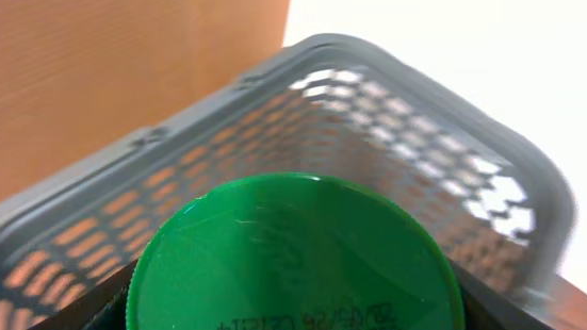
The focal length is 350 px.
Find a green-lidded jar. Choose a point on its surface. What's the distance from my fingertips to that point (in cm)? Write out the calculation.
Where the fingertips would meet: at (282, 268), depth ≈ 9.5 cm
Green-lidded jar: at (291, 257), depth ≈ 6.9 cm
Forward = object depth − fingertip depth = 6.9 − 9.5 = -2.6 cm
Right of the fingertips ≈ 0.2 cm
Down from the fingertips ≈ -1.2 cm
Total distance = √(forward² + right² + down²) = √((-2.6)² + 0.2² + (-1.2)²) = 2.9 cm
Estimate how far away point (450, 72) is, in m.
0.502
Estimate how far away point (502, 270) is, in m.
0.305
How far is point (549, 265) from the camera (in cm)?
26.3
